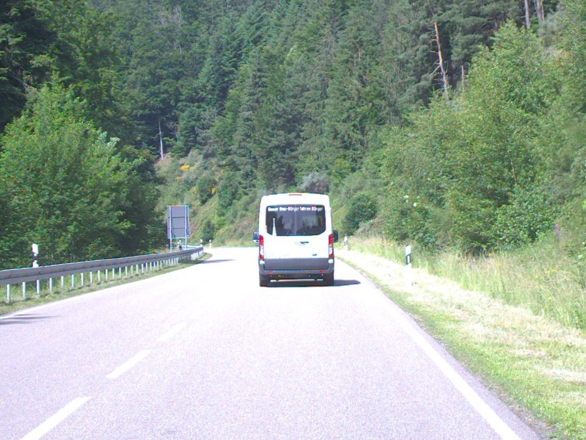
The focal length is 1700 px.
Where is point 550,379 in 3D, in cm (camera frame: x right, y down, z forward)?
(259, 159, 1705)

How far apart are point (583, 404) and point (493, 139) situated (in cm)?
3457

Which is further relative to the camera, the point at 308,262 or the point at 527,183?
the point at 527,183

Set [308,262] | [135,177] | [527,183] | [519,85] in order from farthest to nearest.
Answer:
[135,177] → [519,85] → [527,183] → [308,262]

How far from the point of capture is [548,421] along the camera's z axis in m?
13.8

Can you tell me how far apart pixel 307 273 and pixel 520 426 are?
3067cm

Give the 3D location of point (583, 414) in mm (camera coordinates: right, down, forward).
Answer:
(2388, 1588, 13935)

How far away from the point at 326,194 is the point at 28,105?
1509 inches

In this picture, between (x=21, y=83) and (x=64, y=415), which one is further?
(x=21, y=83)

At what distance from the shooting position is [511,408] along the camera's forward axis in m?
14.6

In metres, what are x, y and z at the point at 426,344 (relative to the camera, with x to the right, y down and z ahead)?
(1.75, 1.61, 22.25)

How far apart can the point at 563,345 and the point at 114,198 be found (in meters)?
56.0

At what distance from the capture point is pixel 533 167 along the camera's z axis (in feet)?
160

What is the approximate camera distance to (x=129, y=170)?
76.5 metres

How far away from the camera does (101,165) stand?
7040 cm

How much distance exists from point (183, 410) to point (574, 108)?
1634 inches

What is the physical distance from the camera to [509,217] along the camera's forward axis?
49.1 m

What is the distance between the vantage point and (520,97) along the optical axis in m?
54.2

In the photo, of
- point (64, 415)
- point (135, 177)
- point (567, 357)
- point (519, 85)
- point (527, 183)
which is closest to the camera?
point (64, 415)

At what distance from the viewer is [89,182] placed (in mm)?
70756

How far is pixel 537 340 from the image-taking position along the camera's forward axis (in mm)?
22934

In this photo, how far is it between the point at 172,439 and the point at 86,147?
189 ft
